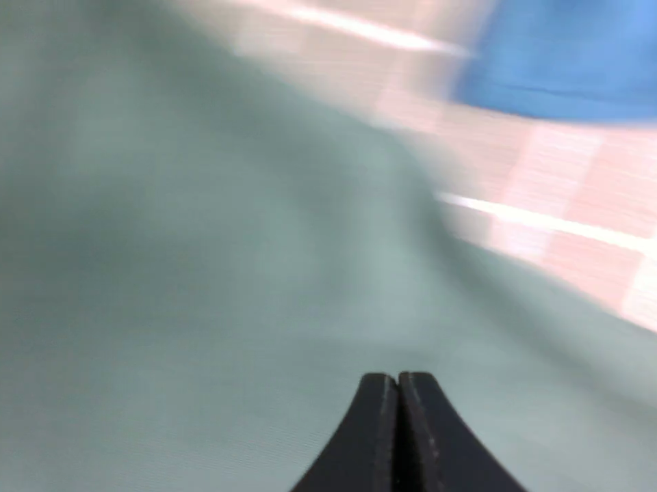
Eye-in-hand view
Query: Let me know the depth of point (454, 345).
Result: approx. 16.7cm
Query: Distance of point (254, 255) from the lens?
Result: approx. 17.4cm
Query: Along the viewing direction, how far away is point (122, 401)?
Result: approx. 18.4cm
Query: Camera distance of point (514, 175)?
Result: approx. 17.8cm
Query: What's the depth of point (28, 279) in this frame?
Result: approx. 18.3cm
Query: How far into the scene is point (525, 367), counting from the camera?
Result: approx. 16.6cm
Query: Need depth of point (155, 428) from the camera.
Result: approx. 18.3cm
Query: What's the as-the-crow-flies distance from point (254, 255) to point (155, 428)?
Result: approx. 5.9cm
